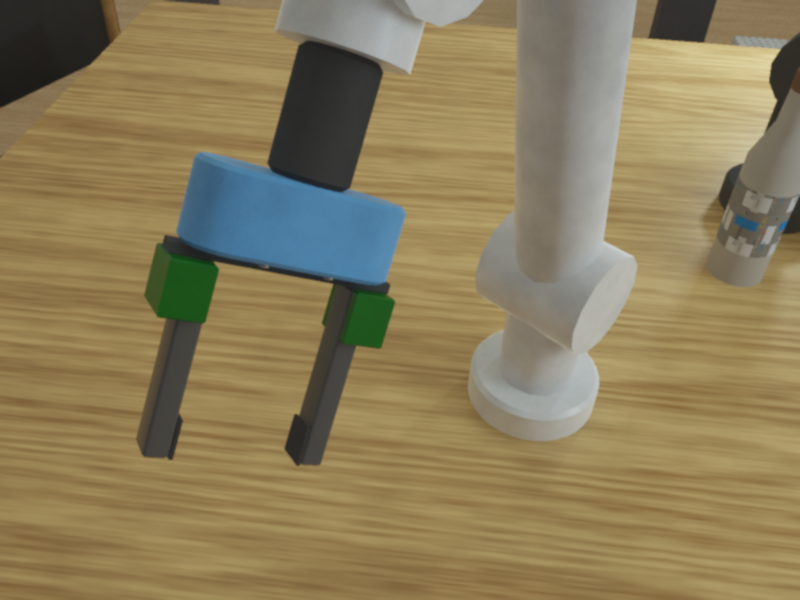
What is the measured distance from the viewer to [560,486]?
24.81 inches

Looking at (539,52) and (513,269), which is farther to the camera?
(513,269)

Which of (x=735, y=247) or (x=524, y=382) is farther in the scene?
(x=735, y=247)

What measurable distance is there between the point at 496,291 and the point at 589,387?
0.134 meters

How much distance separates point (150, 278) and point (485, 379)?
36.7 centimetres

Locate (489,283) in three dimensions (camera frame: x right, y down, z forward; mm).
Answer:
(70, -13, 606)

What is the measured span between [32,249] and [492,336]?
0.507 meters

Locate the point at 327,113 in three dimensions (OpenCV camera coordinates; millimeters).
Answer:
(-33, -85, 351)

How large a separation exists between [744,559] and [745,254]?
1.129ft

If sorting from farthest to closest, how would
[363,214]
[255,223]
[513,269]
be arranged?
1. [513,269]
2. [363,214]
3. [255,223]

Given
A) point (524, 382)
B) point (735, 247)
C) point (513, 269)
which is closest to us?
point (513, 269)

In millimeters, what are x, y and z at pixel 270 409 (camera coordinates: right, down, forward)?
(-114, 96, 680)

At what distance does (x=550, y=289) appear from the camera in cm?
57.1

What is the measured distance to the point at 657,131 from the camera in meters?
1.090

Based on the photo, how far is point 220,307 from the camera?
778 millimetres

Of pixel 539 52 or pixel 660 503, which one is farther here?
pixel 660 503

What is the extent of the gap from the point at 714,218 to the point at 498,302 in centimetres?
44.8

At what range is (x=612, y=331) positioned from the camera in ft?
2.536

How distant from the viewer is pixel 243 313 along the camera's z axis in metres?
0.773

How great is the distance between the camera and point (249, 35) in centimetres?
128.8

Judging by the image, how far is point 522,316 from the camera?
60.2cm

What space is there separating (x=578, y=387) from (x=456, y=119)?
1.792 feet

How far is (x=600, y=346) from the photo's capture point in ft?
2.481
